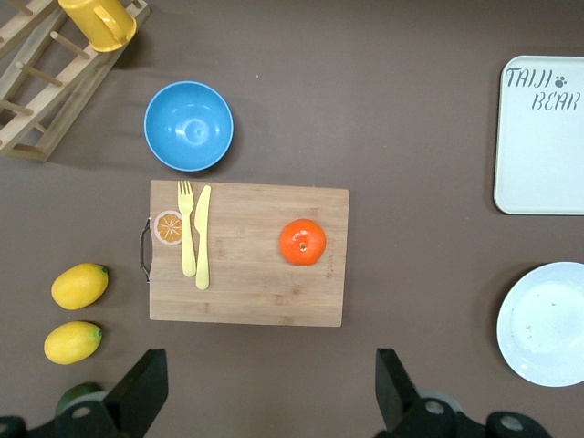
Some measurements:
What's the spatial distance between the spot at [484, 41] and the spot at [22, 143]?
Options: 78.9 cm | 112.3 cm
Answer: 78.9 cm
Say the depth of the spot at [174, 353].
Options: 61.7 cm | 265.7 cm | 551.6 cm | 128.0 cm
Answer: 61.7 cm
Roughly how far is the spot at [272, 380] from the spot at [436, 82] in the actual scene?
Options: 58.9 cm | 40.3 cm
Answer: 58.9 cm
Report the depth value at the spot at [261, 143].
Options: 39.6 cm | 59.4 cm | 26.4 cm | 89.1 cm
Answer: 59.4 cm
How far apart, point to point, are the spot at [561, 76] and the spot at [261, 143]?
Options: 82.2 cm | 52.4 cm
Answer: 52.4 cm
